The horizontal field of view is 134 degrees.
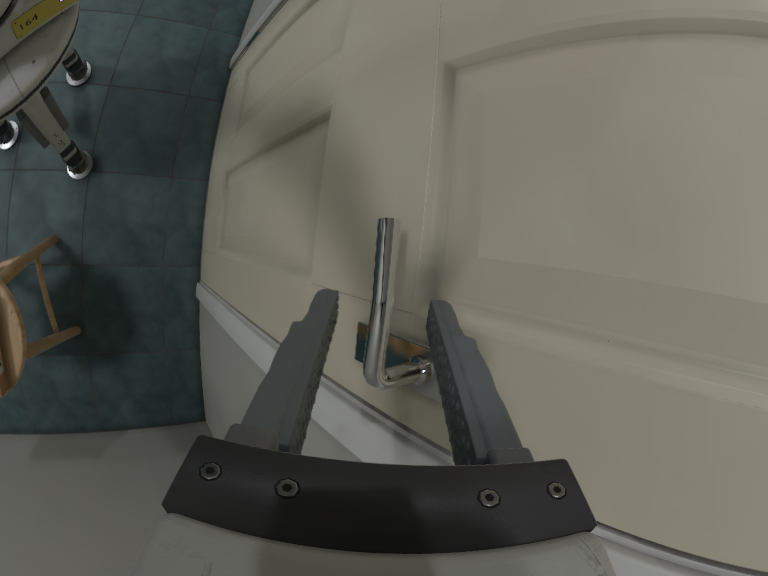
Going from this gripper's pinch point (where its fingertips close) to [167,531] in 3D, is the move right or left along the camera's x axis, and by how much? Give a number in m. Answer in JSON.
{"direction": "left", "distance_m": 0.034}

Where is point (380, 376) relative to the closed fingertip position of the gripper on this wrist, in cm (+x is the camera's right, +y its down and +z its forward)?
(-0.2, 5.1, 5.7)

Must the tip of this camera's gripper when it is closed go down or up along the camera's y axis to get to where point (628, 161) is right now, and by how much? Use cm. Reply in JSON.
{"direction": "up", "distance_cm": 8.7}

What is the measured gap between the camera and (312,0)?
1.573ft

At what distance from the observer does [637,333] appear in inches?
6.07

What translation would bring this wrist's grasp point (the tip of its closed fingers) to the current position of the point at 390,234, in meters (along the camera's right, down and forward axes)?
(0.005, -0.046, 0.048)

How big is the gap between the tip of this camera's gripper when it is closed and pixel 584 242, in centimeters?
13.0

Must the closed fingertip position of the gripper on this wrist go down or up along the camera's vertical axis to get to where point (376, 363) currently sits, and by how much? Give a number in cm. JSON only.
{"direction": "down", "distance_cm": 4.1}

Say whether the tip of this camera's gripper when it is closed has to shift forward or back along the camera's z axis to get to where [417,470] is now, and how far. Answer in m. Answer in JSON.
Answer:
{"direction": "back", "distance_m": 0.111}

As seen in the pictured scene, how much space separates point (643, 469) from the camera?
132mm

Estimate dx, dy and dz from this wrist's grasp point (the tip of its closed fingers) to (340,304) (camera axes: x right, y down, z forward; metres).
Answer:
(-0.048, 0.007, 0.193)

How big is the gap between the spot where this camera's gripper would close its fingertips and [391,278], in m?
0.05

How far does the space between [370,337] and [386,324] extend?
1.4 centimetres

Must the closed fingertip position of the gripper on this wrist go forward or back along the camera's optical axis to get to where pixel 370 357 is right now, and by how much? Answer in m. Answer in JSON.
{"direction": "forward", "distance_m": 0.053}

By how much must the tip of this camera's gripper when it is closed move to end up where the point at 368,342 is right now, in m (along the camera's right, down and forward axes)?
(-0.010, 0.026, 0.053)

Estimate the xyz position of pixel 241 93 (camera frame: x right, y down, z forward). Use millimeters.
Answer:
(-417, -568, 782)

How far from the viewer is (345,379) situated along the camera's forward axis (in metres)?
0.35

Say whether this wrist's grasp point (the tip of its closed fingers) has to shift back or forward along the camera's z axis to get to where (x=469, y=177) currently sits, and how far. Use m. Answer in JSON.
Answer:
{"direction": "forward", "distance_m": 0.075}

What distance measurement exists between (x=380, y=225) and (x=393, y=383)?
114 millimetres
